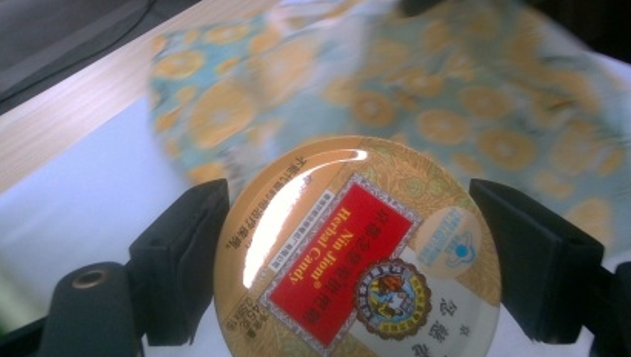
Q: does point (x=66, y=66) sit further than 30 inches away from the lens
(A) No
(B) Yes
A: B
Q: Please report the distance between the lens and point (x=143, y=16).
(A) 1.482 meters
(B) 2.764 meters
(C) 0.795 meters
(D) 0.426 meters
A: A
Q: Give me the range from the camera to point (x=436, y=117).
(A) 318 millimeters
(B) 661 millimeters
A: A
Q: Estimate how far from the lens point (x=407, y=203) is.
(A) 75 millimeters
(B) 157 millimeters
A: A
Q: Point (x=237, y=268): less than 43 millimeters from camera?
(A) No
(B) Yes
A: A
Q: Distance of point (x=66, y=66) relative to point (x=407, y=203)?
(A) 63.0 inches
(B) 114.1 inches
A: A
